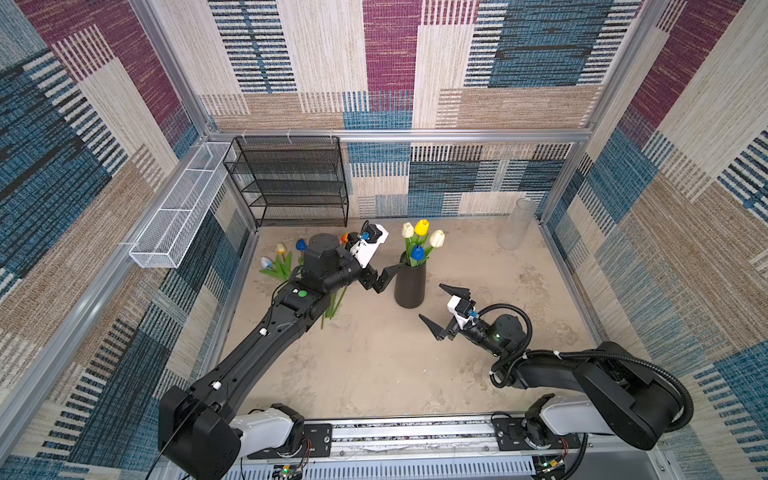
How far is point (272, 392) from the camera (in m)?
0.82
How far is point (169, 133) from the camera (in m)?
0.81
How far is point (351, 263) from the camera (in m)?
0.64
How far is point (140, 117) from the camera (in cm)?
70.9
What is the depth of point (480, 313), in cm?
66.0
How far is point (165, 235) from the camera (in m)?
0.72
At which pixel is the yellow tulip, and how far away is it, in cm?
(422, 227), 78.9 cm
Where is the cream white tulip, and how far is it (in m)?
(437, 239), 0.760 m
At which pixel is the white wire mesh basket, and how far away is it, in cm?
(162, 245), 70.5 cm
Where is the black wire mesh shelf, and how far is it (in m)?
(287, 181), 1.128 m
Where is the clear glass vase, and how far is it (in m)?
(515, 228), 1.060 m
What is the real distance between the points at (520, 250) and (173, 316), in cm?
113.1
